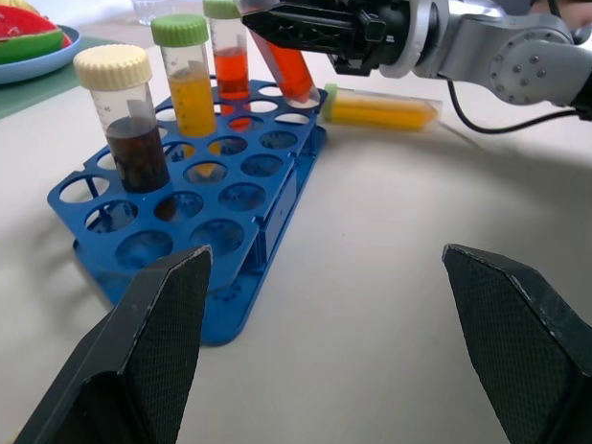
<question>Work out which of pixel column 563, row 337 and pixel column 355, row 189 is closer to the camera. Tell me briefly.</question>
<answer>Pixel column 563, row 337 is nearer the lens.</answer>
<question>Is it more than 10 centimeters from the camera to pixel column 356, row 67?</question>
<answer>yes</answer>
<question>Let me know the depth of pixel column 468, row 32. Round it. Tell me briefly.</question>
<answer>It's 28 centimeters away.</answer>
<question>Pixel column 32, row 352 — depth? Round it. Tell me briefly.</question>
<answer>19 centimeters from the camera.</answer>
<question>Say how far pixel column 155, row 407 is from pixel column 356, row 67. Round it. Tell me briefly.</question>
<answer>28 centimeters or so.</answer>
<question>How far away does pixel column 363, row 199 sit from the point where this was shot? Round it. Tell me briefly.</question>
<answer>It's 29 centimeters away.</answer>
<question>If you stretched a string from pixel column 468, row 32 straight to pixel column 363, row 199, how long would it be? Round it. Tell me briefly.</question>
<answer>Around 15 centimeters.</answer>
